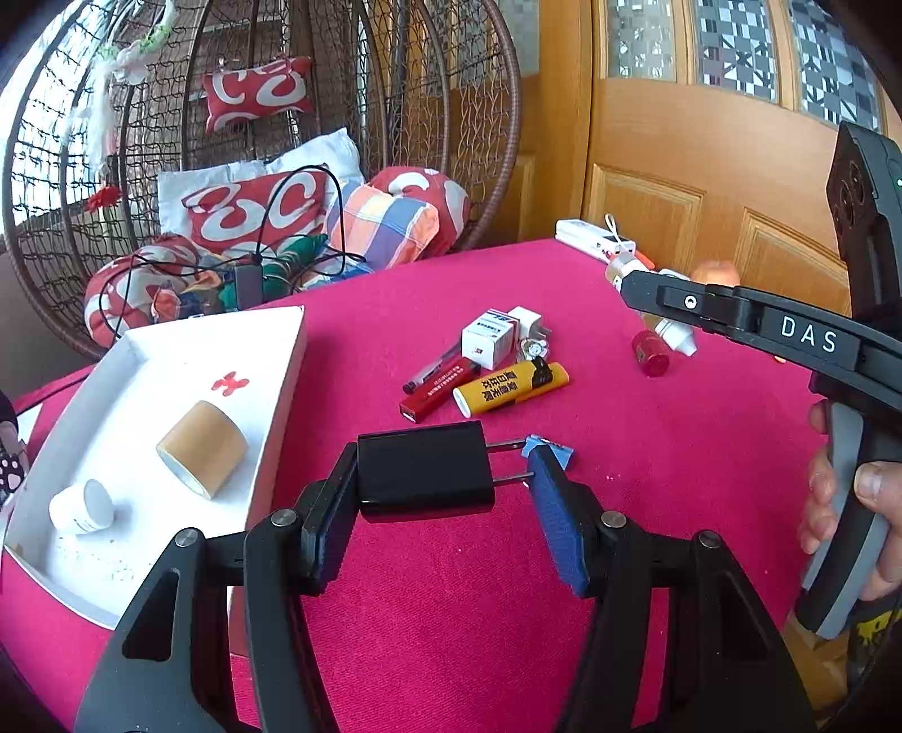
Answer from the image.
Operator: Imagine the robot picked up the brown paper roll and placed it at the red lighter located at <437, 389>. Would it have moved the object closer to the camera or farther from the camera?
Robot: farther
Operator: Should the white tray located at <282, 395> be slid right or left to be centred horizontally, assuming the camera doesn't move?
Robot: right
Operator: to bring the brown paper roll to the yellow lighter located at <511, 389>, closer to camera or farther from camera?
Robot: farther
